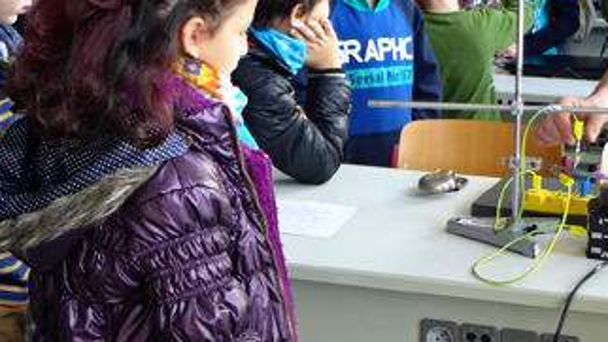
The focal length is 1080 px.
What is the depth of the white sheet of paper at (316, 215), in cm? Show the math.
Edges: (277, 206), (354, 214)
Real size ≈ 13.6 cm
Size in the image = √((354 - 277)² + (214 - 206)²) = 77 px
Depth = focal length · real size / size in the image = 1080 · 13.6 / 77 = 190.8 cm
